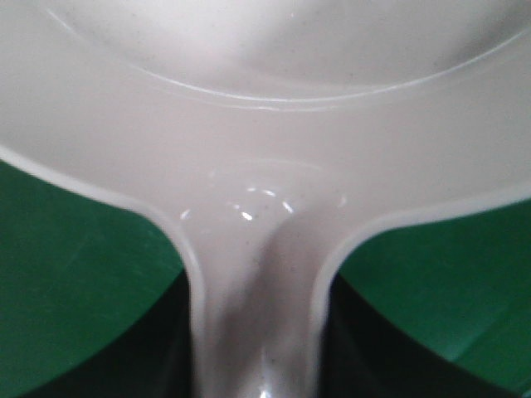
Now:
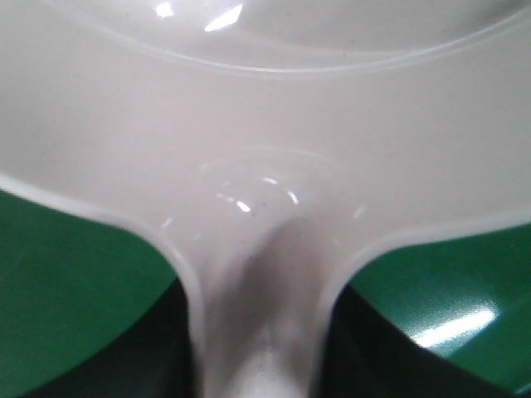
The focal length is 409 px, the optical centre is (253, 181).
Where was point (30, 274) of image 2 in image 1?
[89, 273]
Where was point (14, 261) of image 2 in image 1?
[76, 261]
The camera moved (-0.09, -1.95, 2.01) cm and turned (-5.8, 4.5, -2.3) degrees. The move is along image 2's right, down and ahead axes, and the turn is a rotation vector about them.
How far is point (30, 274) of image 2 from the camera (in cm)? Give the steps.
In image 1: (89, 273)
Lens distortion: small
Without the rotation = (89, 273) rotated by (5.8, -4.5, 2.3) degrees = (51, 225)
Parallax in y = 225 - 274 = -49 px
Pixels from centre = 225 - 181 = 44 px
Depth = (focal length * move down - pixels from centre * move ahead) / parallax = (409 * (-1.95) - 44 * 2.01) / (-49) = (-797.55 - 88.44) / (-49) = -885.99 / (-49) = 18.1 cm
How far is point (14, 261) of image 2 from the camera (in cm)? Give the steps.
In image 1: (76, 261)
Lens distortion: small
Without the rotation = (76, 261) rotated by (5.8, -4.5, 2.3) degrees = (37, 213)
Parallax in y = 213 - 261 = -48 px
Pixels from centre = 213 - 181 = 32 px
Depth = (focal length * move down - pixels from centre * move ahead) / parallax = (409 * (-1.95) - 32 * 2.01) / (-48) = (-797.55 - 64.32) / (-48) = -861.87 / (-48) = 18.0 cm
